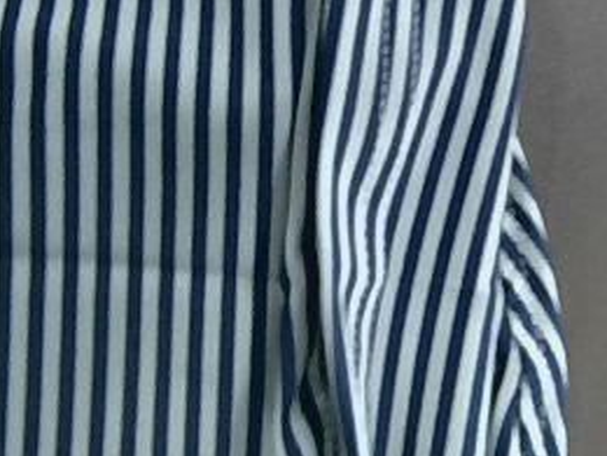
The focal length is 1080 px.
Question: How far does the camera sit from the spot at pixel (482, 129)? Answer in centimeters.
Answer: about 21.3 centimeters

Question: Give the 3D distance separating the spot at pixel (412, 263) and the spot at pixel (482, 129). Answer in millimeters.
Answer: about 30 millimeters

